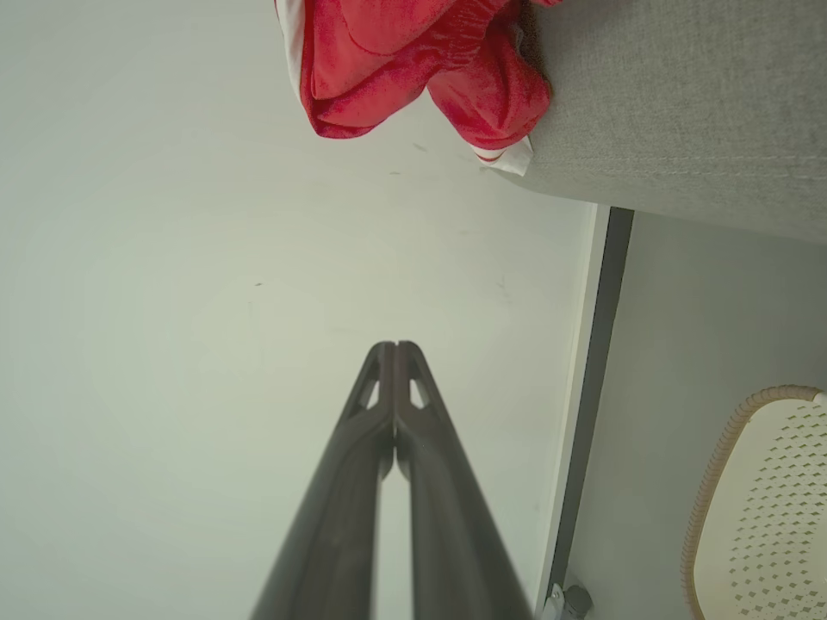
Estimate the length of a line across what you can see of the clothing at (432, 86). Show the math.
Real size ≈ 14.7 cm
Edge pixels: (294, 86), (547, 86)
Size in pixels = 547 - 294 = 253 px
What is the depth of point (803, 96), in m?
0.12
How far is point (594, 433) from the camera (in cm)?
82.7
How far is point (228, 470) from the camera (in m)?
0.76
